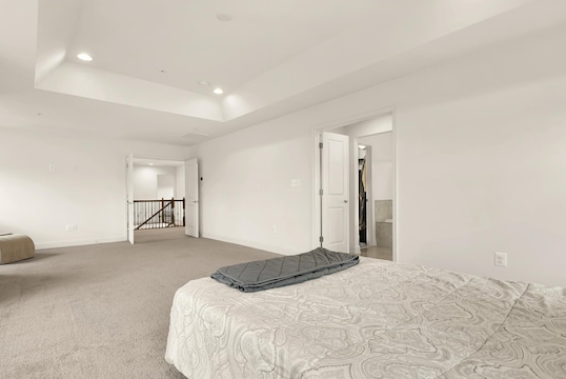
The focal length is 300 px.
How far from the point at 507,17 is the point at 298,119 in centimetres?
301

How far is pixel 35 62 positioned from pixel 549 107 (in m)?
5.01

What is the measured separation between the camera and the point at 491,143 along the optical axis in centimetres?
309

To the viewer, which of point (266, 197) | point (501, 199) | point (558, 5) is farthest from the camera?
point (266, 197)

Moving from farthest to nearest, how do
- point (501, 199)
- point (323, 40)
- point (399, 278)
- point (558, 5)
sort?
point (323, 40) > point (501, 199) > point (558, 5) > point (399, 278)

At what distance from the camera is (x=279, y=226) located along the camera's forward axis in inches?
216

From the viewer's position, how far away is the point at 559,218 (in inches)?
108

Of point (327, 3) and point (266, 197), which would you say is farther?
point (266, 197)

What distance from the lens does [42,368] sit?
177 cm

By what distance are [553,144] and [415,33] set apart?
1570 mm

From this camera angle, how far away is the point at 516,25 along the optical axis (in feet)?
8.89

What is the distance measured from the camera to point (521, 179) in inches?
115

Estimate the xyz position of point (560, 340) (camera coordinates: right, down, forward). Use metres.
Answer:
(0.95, 0.52, 1.09)

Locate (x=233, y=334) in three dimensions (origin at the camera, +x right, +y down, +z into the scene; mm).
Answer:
(-208, 593, 1205)

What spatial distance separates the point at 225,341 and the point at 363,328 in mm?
562

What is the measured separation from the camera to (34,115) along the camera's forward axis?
4.94 meters

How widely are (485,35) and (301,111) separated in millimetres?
2699

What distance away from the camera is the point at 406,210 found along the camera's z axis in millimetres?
3695

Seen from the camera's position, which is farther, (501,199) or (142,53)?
(142,53)

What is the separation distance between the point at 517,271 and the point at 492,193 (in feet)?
2.45

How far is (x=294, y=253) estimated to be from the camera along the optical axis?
517cm

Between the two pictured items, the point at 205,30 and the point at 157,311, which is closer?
the point at 157,311

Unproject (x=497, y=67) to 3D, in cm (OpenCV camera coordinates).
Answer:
(205, -117, 306)
